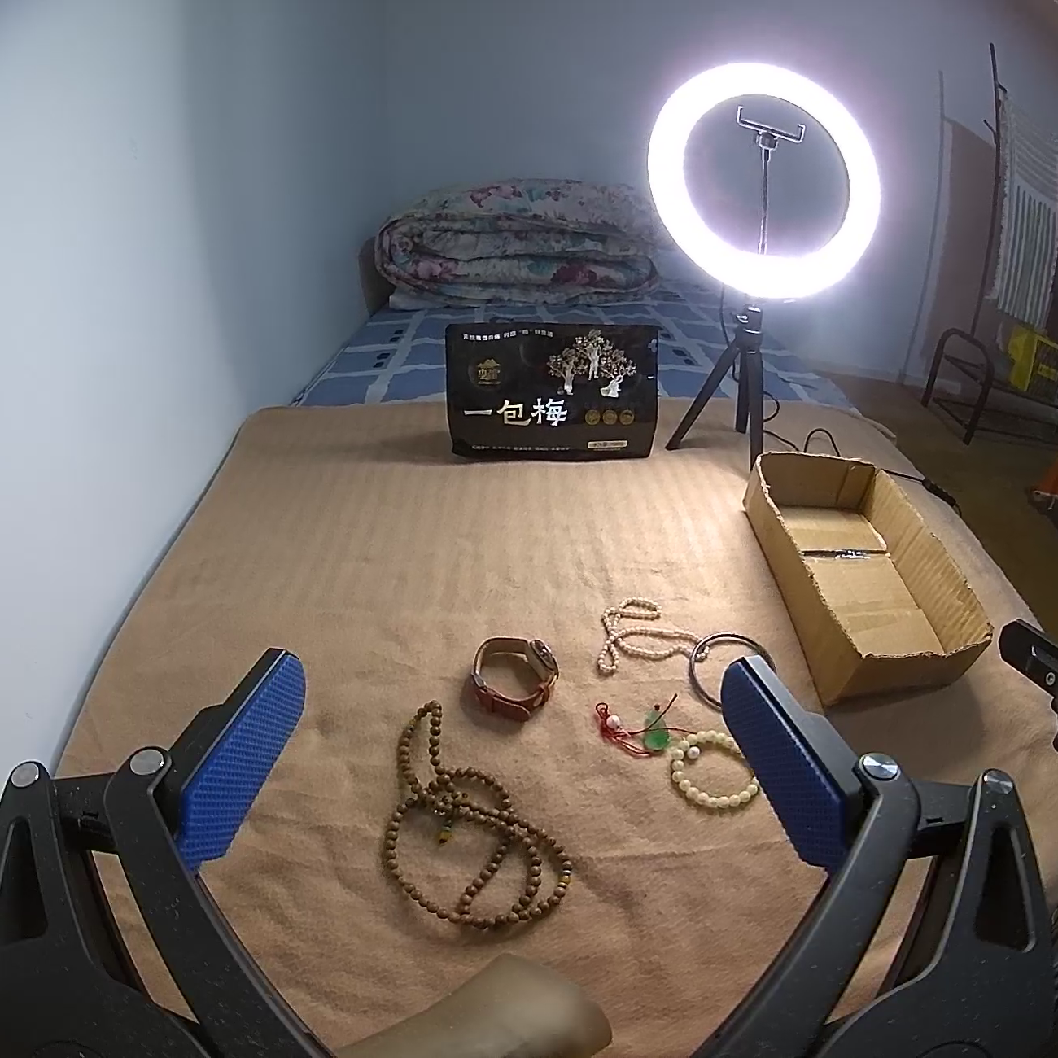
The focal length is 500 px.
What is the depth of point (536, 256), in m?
1.109
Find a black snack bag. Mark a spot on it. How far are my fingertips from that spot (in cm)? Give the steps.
Where the fingertips would meet: at (507, 644), depth ≈ 13.1 cm
Black snack bag: at (531, 391), depth ≈ 53.3 cm
Ahead = object depth − fingertip depth = 53.3 − 13.1 = 40.2 cm
Right of the fingertips ≈ 2.5 cm
Down from the fingertips ≈ -16.7 cm
Straight-line distance = √(ahead² + right² + down²) = √(40.2² + 2.5² + (-16.7)²) = 43.6 cm
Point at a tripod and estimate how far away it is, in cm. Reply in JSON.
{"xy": [748, 336], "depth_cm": 48.6}
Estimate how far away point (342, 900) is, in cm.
21.2
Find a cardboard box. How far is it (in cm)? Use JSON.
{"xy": [883, 611], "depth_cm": 35.3}
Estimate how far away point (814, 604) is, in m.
0.315
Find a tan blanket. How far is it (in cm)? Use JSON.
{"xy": [341, 538], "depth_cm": 46.1}
